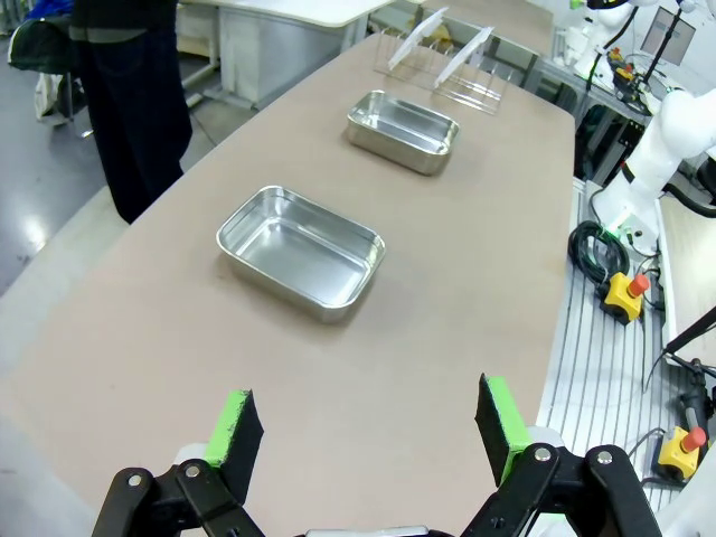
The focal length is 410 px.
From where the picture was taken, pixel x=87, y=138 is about 183 centimeters away.
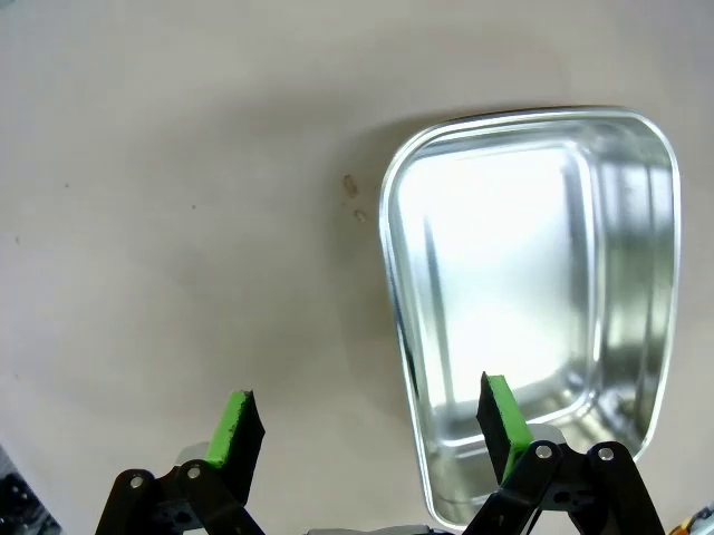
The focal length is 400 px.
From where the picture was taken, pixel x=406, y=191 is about 18 centimeters away.
